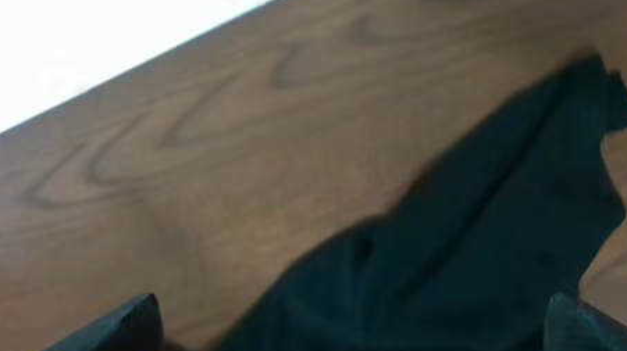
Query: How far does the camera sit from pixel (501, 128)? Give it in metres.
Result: 0.354 metres.
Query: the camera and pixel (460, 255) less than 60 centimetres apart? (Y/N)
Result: Y.
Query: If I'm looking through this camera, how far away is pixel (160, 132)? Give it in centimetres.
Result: 49.7 centimetres.
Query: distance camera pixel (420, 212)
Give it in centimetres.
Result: 36.6 centimetres.
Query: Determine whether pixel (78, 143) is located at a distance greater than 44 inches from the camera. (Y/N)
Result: N.
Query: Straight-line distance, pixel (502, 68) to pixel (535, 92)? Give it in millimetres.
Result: 35 millimetres.
